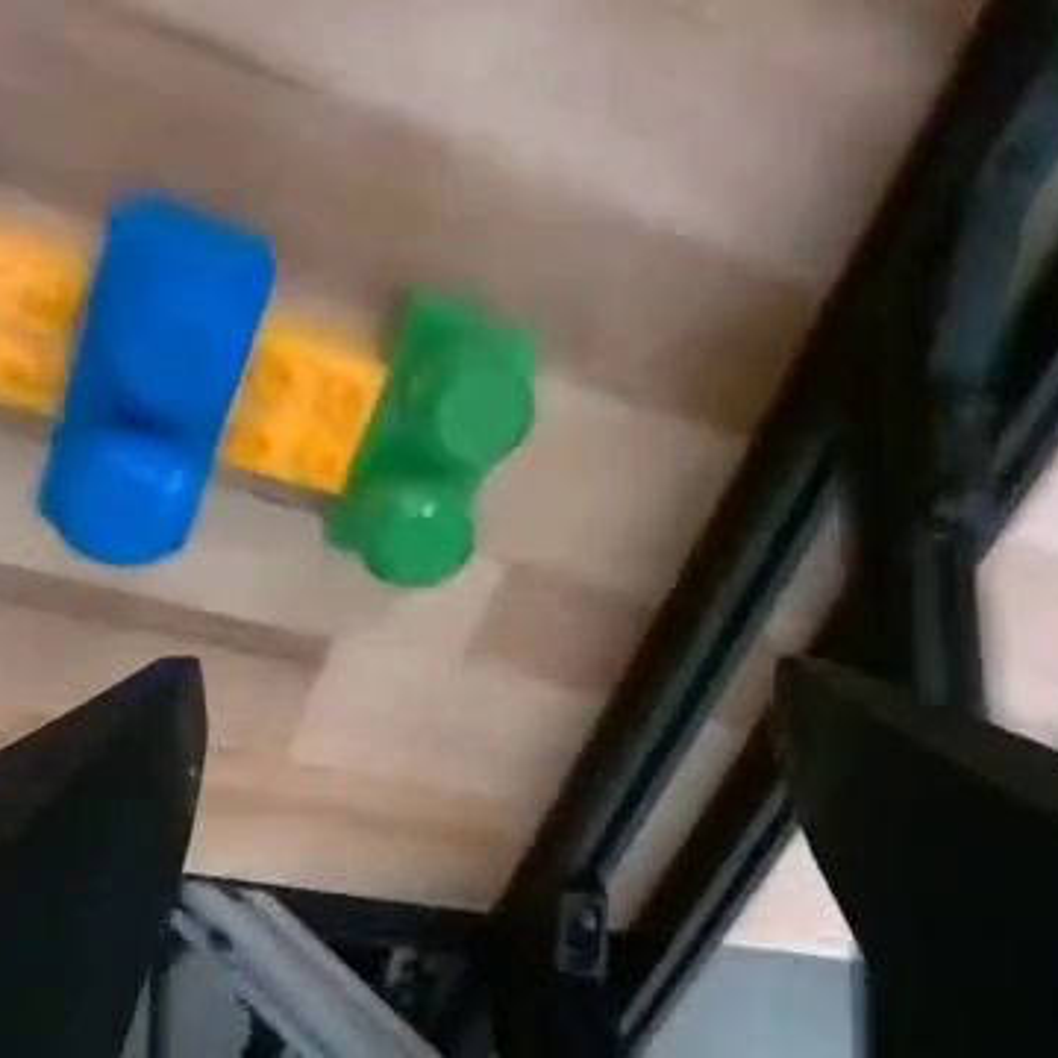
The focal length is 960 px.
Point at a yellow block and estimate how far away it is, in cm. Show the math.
Pixel: (318, 371)
Opposite edges: (281, 479), (329, 334)
Span in pixels = sqrt((329 - 281)^2 + (479 - 334)^2) = 153 px
Real span: about 3.4 cm
Depth = focal length * real span / span in pixels = 960 * 3.4 / 153 = 21.3 cm
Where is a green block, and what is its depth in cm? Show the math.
Pixel: (456, 412)
Opposite edges: (374, 422), (495, 467)
Span in pixels = sqrt((495 - 374)^2 + (467 - 422)^2) = 129 px
Real span: about 2.8 cm
Depth = focal length * real span / span in pixels = 960 * 2.8 / 129 = 20.8 cm
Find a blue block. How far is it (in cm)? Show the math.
Pixel: (189, 268)
Opposite edges: (74, 364), (227, 405)
Span in pixels = sqrt((227 - 74)^2 + (405 - 364)^2) = 158 px
Real span: about 2.8 cm
Depth = focal length * real span / span in pixels = 960 * 2.8 / 158 = 17.0 cm
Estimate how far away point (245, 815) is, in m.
0.30
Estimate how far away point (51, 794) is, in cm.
7.1
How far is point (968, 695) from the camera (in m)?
0.19
